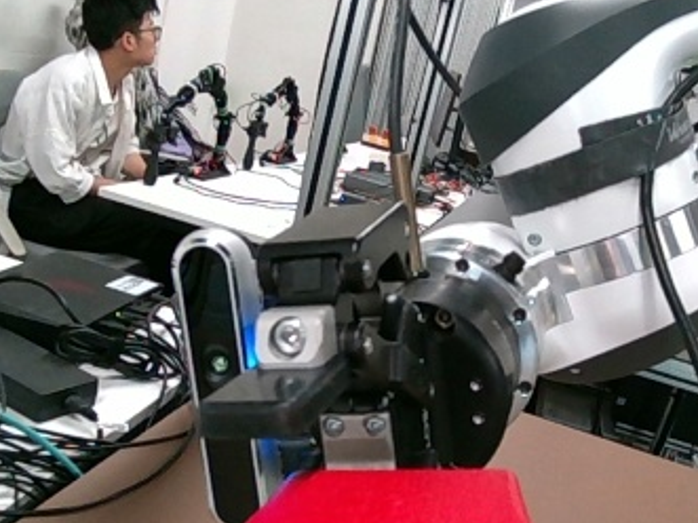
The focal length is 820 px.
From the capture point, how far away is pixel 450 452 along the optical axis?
0.964 ft

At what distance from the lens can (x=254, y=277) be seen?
269 mm

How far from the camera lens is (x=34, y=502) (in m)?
0.761

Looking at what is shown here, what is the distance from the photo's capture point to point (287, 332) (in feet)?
0.775

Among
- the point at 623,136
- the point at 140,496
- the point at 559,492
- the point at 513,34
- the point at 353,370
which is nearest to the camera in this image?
the point at 353,370

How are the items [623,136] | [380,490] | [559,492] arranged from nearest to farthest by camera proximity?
[380,490] < [623,136] < [559,492]

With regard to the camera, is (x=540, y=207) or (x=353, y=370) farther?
(x=540, y=207)

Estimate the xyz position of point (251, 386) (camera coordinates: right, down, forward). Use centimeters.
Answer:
(-2.5, 3.2, 21.3)

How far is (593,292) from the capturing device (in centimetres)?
34.3

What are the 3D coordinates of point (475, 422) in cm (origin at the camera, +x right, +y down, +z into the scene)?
(4.6, 5.9, 29.3)

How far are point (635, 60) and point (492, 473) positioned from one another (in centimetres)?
23.7

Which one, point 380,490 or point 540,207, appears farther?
point 540,207

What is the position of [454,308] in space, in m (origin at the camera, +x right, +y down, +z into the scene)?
(0.038, 0.017, 0.287)

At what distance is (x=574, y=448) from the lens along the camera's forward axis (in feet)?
3.827

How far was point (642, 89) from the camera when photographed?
13.34 inches

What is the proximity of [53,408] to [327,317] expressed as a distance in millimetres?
736

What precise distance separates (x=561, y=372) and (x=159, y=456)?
2.060 feet

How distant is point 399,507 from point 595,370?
23.3 centimetres

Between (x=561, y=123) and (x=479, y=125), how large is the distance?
4.0 centimetres

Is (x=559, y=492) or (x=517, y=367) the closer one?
(x=517, y=367)

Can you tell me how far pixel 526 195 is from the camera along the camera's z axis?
35.3 centimetres

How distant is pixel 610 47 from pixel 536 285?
0.106 metres

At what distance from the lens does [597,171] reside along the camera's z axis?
1.112ft
